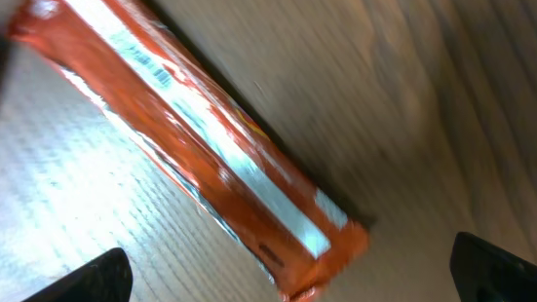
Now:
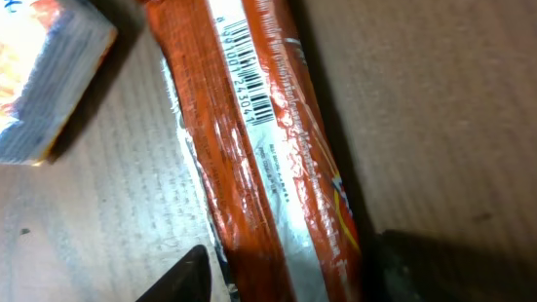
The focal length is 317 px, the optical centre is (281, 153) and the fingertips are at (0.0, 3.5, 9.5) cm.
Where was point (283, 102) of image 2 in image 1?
[175, 67]
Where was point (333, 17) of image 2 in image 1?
[186, 9]
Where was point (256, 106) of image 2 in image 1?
[160, 78]
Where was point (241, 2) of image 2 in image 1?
[112, 11]
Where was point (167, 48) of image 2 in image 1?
[68, 59]
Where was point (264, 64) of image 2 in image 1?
[150, 48]
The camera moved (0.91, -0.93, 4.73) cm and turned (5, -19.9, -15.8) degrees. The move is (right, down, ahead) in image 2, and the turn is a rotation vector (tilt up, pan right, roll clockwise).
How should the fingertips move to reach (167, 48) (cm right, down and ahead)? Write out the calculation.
In image 1: (68, 59)
Lens distortion: small
Corrected for the turn = (68, 59) rotated by (-5, 19.9, 15.8) degrees = (227, 67)
Parallax in x = 227 - 167 = 60 px
Pixels from centre = 227 - 281 = -54 px
Depth = (focal length × move right - pixels from centre × move ahead) / parallax = (317 × 0.91 - (-54) × 4.73) / 60 = (288.47 - (-255.42)) / 60 = 543.89 / 60 = 9.1 cm
Right of the camera = (x - centre x) × depth / focal length = (167 - 281) × 9.1 / 317 = -3.3 cm
Down from the camera = (y - centre y) × depth / focal length = (48 - 153) × 9.1 / 317 = -3.0 cm
From the fingertips = (right, down, depth) - fingertips = (-3.3, -3.0, 9.1) - (0.0, 3.5, 9.5) = (-3.3, -6.5, -0.4) cm
Would the fingertips close on that exact spot? no
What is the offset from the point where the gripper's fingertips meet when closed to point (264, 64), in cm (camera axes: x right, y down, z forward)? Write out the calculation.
In image 1: (150, 48)
Lens distortion: small
Corrected for the turn = (150, 48) rotated by (-5, 19.9, 15.8) degrees = (294, 69)
Parallax in x = 294 - 264 = 30 px
Pixels from centre = 294 - 281 = 13 px
Depth = (focal length × move right - pixels from centre × move ahead) / parallax = (317 × 0.91 - 13 × 4.73) / 30 = (288.47 - 61.49) / 30 = 226.98 / 30 = 7.6 cm
Right of the camera = (x - centre x) × depth / focal length = (264 - 281) × 7.6 / 317 = -0.4 cm
Down from the camera = (y - centre y) × depth / focal length = (64 - 153) × 7.6 / 317 = -2.1 cm
From the fingertips = (right, down, depth) - fingertips = (-0.4, -2.1, 7.6) - (0.0, 3.5, 9.5) = (-0.4, -5.6, -1.9) cm
Would the fingertips close on that exact spot? no
